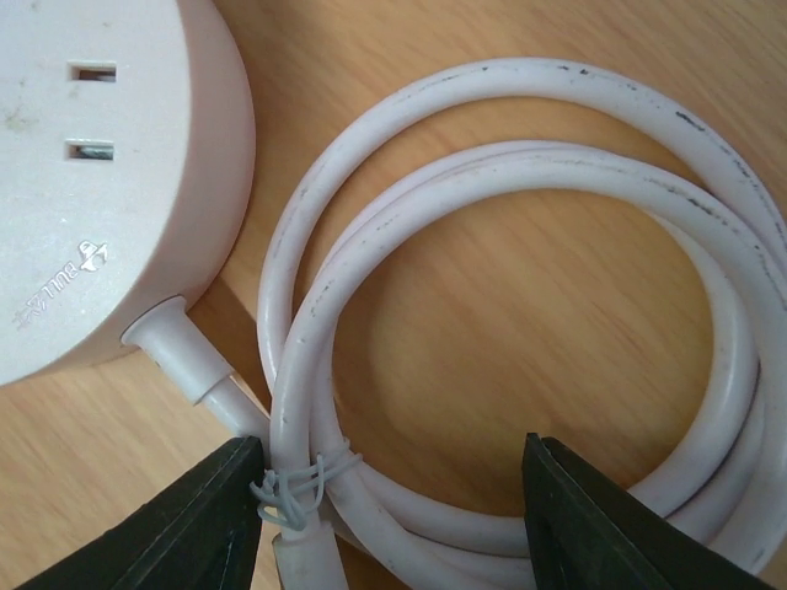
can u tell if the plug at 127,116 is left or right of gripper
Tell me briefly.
Easy: left.
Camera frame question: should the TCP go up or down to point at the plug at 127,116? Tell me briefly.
Nudge it up.
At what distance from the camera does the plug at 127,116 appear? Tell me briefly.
The camera is 0.082 metres from the plug at 127,116.
